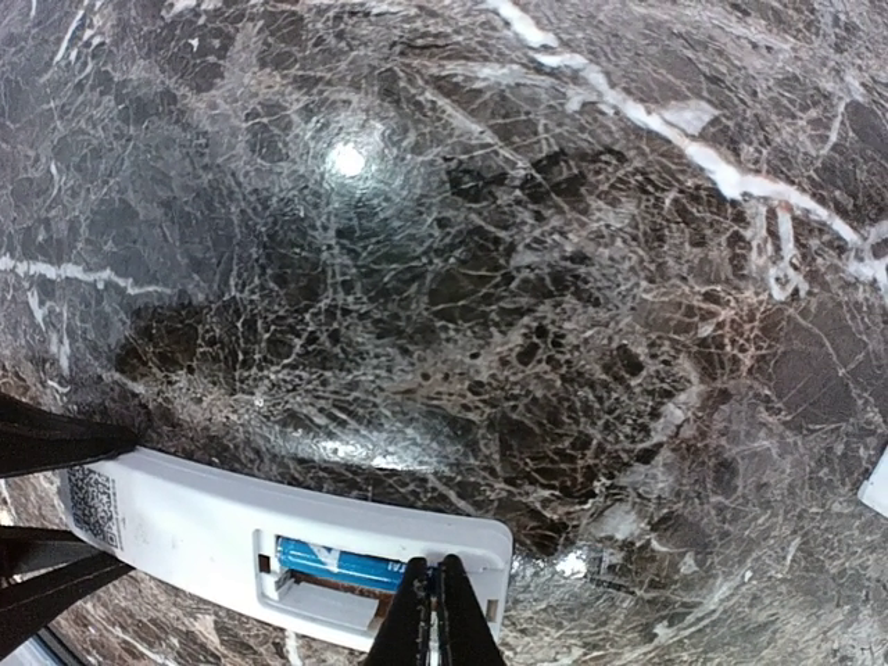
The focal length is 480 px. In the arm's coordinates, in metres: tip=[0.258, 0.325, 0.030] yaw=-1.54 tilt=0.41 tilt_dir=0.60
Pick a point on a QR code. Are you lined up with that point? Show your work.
QR code: pixel (90, 489)
Going straight down, the gripper lands at: (451, 531)
Gap right in the image ≈ -0.111 m
Gap up in the image ≈ 0.002 m
Image right, in the arm's axes = (cos(yaw), sin(yaw)) = (cos(-1.54), sin(-1.54)) = (0.031, -1.000)
Image up, in the arm's axes = (-sin(yaw), cos(yaw)) = (1.000, 0.031)
Move = gap right × image right + gap up × image up = -0.111 × (0.031, -1.000) + 0.002 × (1.000, 0.031) = (-0.001, 0.111) m
Goal = tip + move = (0.258, 0.325) + (-0.001, 0.111) = (0.257, 0.436) m
Distance to move = √((-0.001)² + 0.111²) = 0.111 m
Lined up (within 0.02 m)? 0.111 ≥ 0.02, so no
